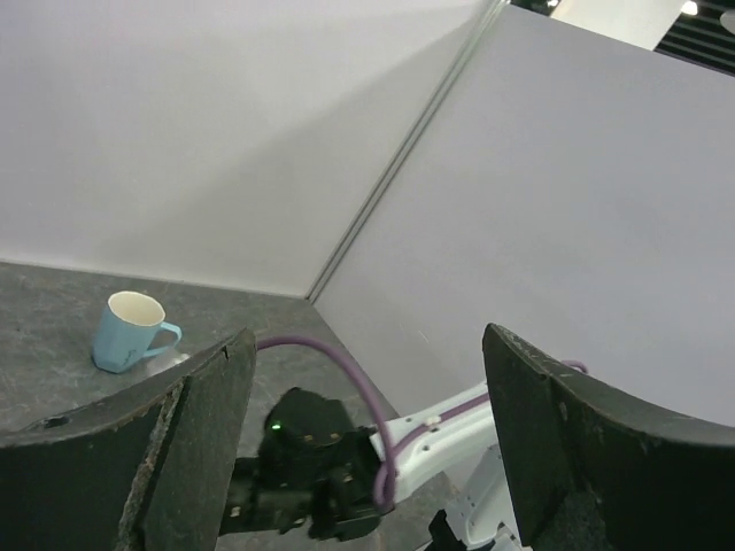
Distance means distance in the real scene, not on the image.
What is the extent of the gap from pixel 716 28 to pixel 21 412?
3043mm

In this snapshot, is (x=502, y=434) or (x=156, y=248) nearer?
(x=502, y=434)

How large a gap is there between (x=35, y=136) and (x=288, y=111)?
17.84 inches

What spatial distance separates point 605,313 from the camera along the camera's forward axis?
858 mm

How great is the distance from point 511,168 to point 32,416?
0.972 meters

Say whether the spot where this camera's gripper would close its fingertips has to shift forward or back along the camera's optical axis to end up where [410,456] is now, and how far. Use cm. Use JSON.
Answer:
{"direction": "forward", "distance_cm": 25.9}

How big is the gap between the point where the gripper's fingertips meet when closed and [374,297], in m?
1.063

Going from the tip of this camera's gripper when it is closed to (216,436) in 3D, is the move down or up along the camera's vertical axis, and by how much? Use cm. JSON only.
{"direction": "down", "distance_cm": 2.1}

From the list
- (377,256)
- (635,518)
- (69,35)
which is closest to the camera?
(635,518)

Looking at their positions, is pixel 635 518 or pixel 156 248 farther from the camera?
pixel 156 248

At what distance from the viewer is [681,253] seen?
793 millimetres

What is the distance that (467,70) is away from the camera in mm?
1130

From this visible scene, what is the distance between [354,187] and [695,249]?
2.523 ft

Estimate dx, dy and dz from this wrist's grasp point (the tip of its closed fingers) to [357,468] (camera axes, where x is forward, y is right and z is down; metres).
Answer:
(0.241, -0.013, 0.148)

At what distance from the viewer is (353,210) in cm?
124.9

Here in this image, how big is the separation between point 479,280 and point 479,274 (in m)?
0.013

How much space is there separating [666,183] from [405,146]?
61.9 cm

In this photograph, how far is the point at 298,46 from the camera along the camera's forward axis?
0.884m

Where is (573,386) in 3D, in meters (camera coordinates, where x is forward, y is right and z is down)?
(0.093, 0.041, 0.023)

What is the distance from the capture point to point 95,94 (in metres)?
0.729

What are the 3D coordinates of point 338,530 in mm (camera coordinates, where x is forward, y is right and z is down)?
(377, -30, 214)

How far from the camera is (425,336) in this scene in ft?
3.604

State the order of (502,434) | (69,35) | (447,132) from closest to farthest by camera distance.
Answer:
(502,434), (69,35), (447,132)

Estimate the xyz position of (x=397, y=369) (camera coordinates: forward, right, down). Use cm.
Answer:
(113.3, 6.0, 23.1)

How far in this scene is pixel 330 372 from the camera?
1054mm

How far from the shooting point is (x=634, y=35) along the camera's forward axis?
2256 mm

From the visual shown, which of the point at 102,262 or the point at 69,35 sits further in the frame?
the point at 102,262
